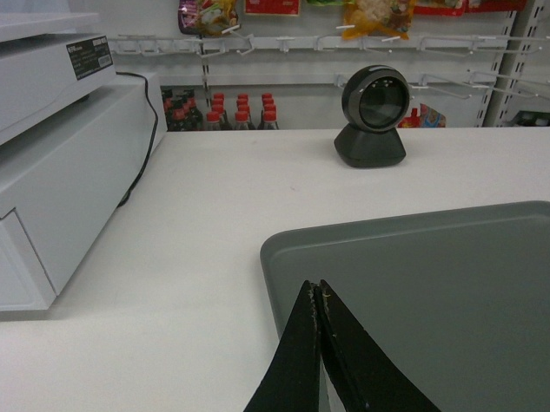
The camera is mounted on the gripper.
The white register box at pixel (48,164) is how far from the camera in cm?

27.3 centimetres

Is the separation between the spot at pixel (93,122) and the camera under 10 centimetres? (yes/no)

no

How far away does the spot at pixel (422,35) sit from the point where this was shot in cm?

101.6 centimetres

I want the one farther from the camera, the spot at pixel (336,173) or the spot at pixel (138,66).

the spot at pixel (138,66)

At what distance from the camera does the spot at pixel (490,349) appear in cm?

24.2 centimetres

